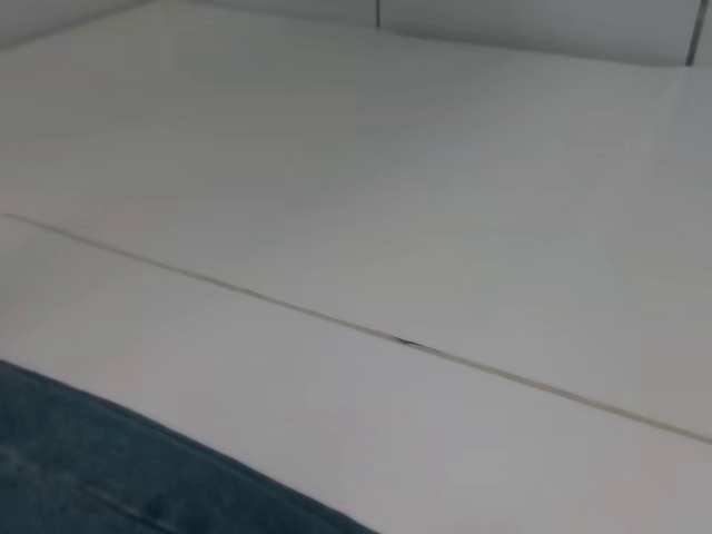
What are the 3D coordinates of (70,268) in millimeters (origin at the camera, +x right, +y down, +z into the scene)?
(-191, 0, 443)

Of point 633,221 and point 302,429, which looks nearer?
point 302,429

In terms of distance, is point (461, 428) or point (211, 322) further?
point (211, 322)

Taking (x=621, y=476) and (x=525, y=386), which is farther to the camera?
(x=525, y=386)

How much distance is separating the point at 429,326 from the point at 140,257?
0.667 feet

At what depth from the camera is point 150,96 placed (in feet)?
2.34

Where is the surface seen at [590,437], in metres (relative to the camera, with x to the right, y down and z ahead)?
(0.106, 0.079, 0.316)

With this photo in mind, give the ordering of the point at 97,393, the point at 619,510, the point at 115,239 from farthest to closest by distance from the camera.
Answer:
the point at 115,239
the point at 97,393
the point at 619,510

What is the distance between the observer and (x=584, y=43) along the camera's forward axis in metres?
0.80

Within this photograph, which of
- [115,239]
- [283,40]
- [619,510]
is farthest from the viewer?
[283,40]

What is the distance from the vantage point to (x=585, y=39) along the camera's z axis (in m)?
0.80

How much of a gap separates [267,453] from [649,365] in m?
0.20

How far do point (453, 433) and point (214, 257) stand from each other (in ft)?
0.70

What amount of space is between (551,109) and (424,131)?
13.7 centimetres

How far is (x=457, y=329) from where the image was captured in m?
0.39

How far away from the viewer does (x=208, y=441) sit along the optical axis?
12.48 inches

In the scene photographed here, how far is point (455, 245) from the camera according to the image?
46.2cm

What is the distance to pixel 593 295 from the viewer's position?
0.41m

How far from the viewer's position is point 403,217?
19.45 inches

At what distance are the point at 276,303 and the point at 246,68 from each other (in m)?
0.46

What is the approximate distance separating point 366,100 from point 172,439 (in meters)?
0.47

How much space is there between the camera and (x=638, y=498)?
28.8 centimetres

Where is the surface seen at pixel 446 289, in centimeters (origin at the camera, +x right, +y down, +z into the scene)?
(5.2, 1.3, 41.7)
